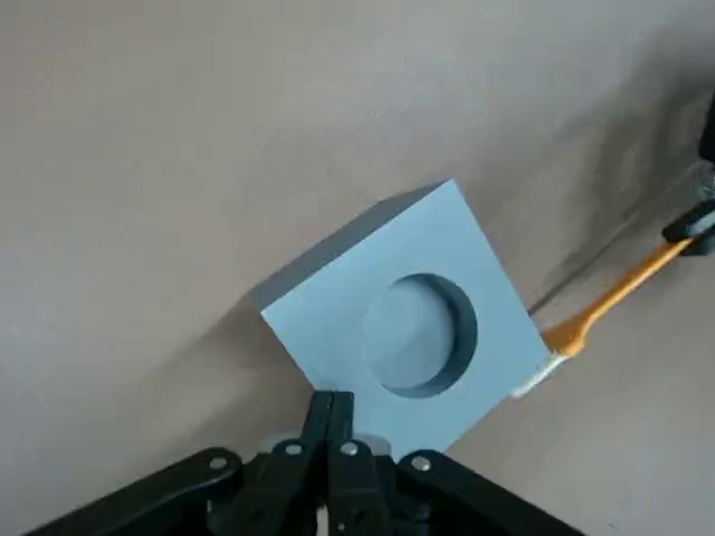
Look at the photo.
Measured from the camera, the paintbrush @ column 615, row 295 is 0.23 m away.
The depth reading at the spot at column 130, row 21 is 0.21 m.
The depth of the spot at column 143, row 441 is 0.22 m.
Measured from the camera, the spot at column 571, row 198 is 0.28 m away.
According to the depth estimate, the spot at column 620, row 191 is 0.29 m from the camera.
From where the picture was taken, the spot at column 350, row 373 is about 0.16 m away.
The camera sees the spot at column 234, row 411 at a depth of 0.23 m.
